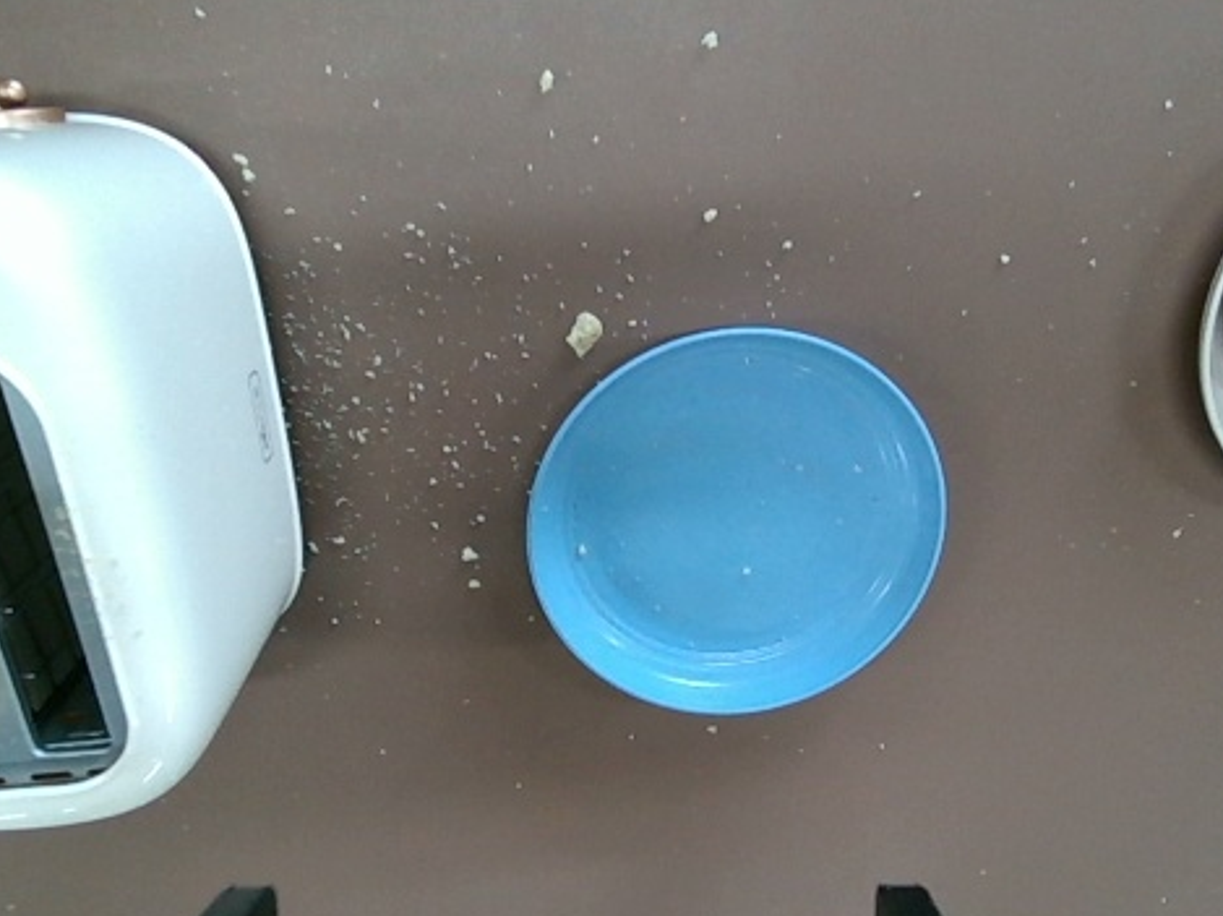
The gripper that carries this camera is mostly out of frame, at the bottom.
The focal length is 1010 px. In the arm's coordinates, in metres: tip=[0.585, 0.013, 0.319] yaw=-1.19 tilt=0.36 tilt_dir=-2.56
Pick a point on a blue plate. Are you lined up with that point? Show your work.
Blue plate: pixel (736, 512)
Where the gripper would land: (566, 358)
Offset right in the picture ~ 0.079 m
Offset up in the picture ~ -0.078 m
Picture right, in the arm's axes = (cos(yaw), sin(yaw)) = (cos(-1.19), sin(-1.19)) = (0.372, -0.928)
Picture up, in the arm's axes = (-sin(yaw), cos(yaw)) = (0.928, 0.372)
Move = offset right * picture right + offset up * picture up = 0.079 * (0.372, -0.928) + (-0.078) * (0.928, 0.372) = (-0.043, -0.102) m
New position = tip + move = (0.585, 0.013) + (-0.043, -0.102) = (0.542, -0.089) m
Distance to move = sqrt((-0.043)**2 + (-0.102)**2) = 0.111 m
Lined up (within 0.02 m)? 0.111 >= 0.02, so no
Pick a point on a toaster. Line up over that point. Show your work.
Toaster: pixel (37, 319)
Where the gripper would land: (566, 358)
Offset right in the picture ~ -0.144 m
Offset up in the picture ~ 0.062 m
Picture right, in the arm's axes = (cos(yaw), sin(yaw)) = (cos(-1.19), sin(-1.19)) = (0.372, -0.928)
Picture up, in the arm's axes = (-sin(yaw), cos(yaw)) = (0.928, 0.372)
Move = offset right * picture right + offset up * picture up = -0.144 * (0.372, -0.928) + 0.062 * (0.928, 0.372) = (0.004, 0.157) m
New position = tip + move = (0.585, 0.013) + (0.004, 0.157) = (0.589, 0.170) m
Distance to move = sqrt(0.004**2 + 0.157**2) = 0.157 m
Lined up before moving (within 0.02 m)? 0.157 >= 0.02, so no
